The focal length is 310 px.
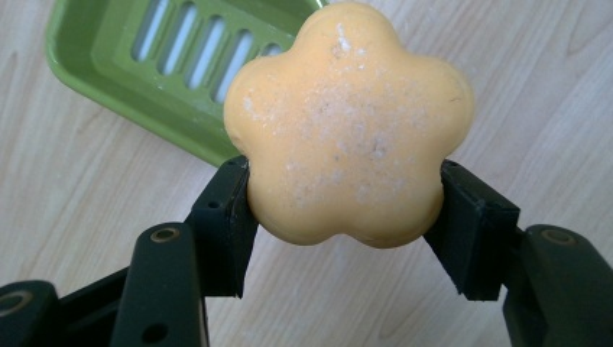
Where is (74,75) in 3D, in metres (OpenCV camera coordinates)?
(-0.116, -0.049, 0.155)

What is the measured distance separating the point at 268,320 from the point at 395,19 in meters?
0.19

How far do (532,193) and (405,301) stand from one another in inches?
3.66

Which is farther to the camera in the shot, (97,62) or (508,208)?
(97,62)

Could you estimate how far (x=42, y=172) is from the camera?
203mm

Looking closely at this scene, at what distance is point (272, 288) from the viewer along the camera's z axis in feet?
0.63

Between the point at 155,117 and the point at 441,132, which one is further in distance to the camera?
the point at 155,117

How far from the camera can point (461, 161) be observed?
0.17m

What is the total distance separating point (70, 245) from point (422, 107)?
0.24m

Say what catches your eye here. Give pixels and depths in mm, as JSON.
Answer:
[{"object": "slotted dish", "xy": [123, 64], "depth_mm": 173}]

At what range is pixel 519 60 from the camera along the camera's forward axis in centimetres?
16.5

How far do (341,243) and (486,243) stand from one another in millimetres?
119

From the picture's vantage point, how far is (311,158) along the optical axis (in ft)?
0.23

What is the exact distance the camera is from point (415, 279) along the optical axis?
0.18 m

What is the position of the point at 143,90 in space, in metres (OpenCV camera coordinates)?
(-0.089, -0.046, 0.171)

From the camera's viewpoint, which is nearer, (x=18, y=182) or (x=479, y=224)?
(x=479, y=224)

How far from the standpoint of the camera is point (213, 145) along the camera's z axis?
158mm

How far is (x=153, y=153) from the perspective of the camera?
0.19 m
